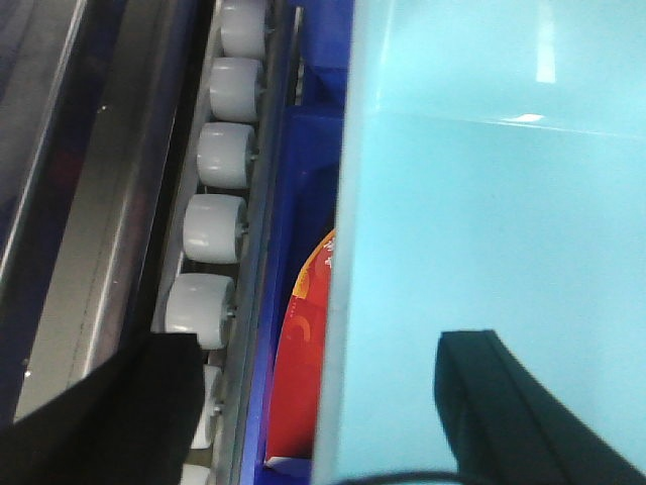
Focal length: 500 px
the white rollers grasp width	2.9 cm
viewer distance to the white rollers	23.3 cm
